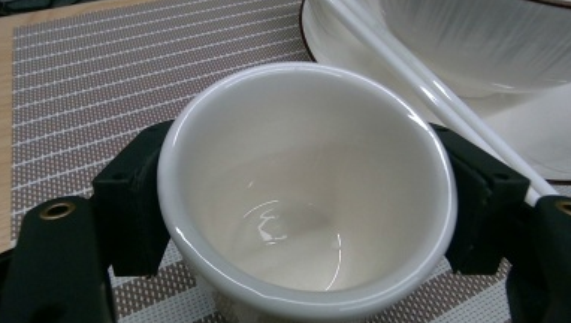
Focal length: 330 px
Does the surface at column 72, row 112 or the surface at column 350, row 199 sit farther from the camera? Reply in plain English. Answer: The more distant is the surface at column 72, row 112.
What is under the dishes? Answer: A striped woven placemat is under the dishes.
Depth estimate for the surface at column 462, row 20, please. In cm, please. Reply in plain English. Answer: Somewhere near 12.0 cm.
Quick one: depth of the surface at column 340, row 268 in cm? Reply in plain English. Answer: Looks like 11.2 cm.
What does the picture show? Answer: A white cup sits between black gripper fingers above a striped woven placemat, with white dishes and a white stick-like utensil behind it.
